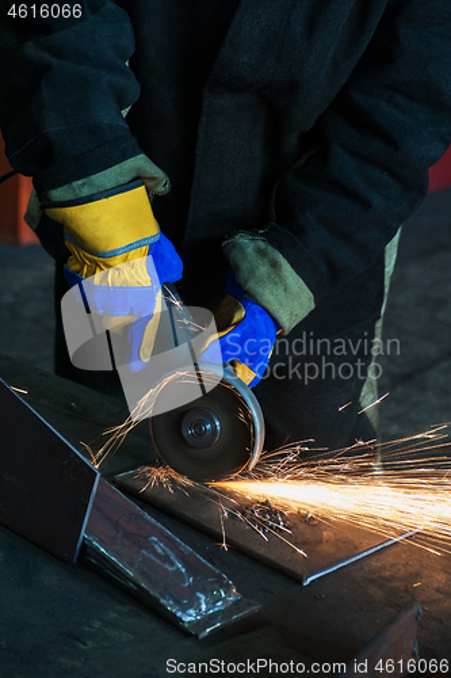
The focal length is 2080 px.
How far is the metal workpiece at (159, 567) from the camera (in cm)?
206.5
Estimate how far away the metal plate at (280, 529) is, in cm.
214.5
